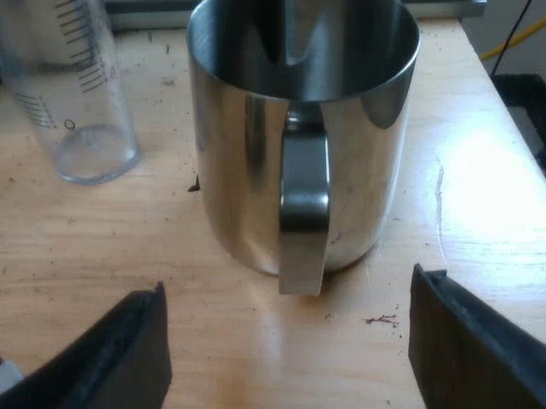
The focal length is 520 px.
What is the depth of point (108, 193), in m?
0.242
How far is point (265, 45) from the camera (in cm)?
20.8
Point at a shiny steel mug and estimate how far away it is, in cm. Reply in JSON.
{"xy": [300, 81], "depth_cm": 22.0}
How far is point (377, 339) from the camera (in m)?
0.196
